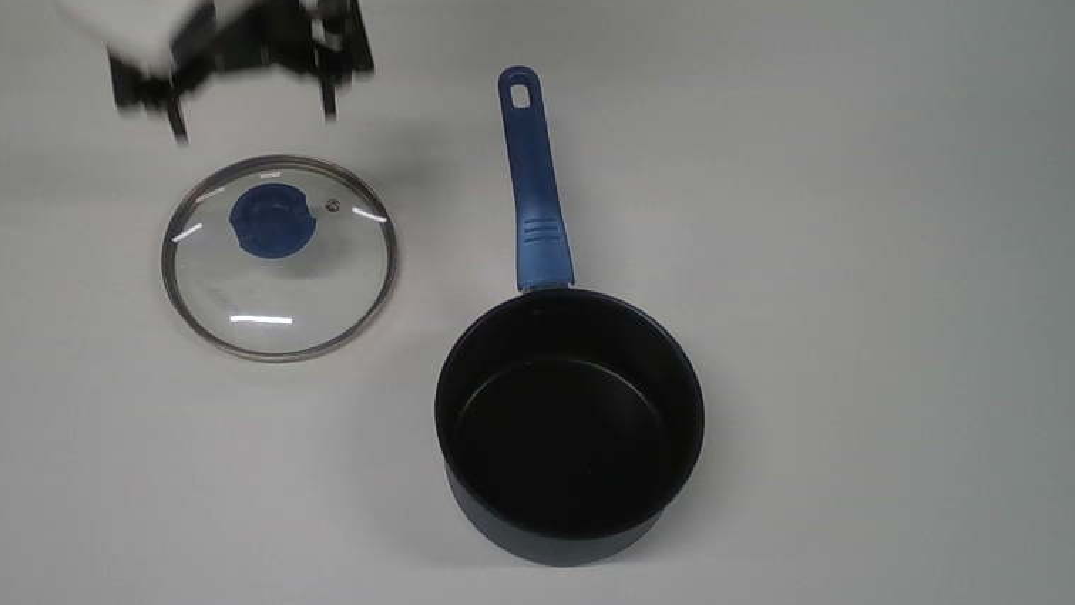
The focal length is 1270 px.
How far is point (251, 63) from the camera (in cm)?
73.2
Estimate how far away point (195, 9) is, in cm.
60.1
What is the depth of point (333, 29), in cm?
72.3
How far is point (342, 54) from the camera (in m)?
0.759
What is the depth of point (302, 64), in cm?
73.4
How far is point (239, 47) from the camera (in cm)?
67.3
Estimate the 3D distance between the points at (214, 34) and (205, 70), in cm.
6.2
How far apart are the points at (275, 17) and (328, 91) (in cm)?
11.0
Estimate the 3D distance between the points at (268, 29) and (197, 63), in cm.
6.5
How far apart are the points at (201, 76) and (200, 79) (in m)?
0.004
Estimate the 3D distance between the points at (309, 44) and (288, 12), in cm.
6.7
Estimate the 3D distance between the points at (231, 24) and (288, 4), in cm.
3.6
